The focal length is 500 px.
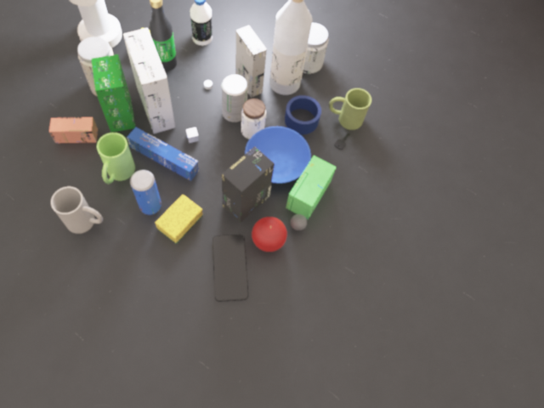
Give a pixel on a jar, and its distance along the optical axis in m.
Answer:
[252,117], 1.227 m

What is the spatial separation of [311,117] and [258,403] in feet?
2.438

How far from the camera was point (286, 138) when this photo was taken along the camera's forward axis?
130.2cm

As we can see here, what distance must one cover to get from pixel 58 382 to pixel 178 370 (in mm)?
249

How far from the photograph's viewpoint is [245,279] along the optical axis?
1.140 meters

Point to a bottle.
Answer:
(201, 22)

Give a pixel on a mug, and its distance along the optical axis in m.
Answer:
(78, 217), 1.099 m

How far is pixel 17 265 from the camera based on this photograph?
112.0 cm

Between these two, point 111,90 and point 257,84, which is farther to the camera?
point 257,84

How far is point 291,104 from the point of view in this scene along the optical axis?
1.334 m

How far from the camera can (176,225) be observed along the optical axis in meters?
1.154

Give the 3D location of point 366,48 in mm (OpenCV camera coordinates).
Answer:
(281, -462, 1487)

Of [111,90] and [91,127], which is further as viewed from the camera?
[91,127]

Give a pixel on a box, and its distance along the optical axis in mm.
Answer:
(163,154), 1223 mm

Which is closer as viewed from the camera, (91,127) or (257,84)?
(91,127)

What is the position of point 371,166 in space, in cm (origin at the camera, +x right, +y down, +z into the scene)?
(26.1, -9.9, 131.0)

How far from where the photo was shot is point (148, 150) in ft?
4.054

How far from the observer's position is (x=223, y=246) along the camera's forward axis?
117.1 cm

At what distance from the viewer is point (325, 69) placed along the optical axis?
1.441m

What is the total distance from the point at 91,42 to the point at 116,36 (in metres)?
0.185

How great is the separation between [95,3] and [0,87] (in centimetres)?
35.0
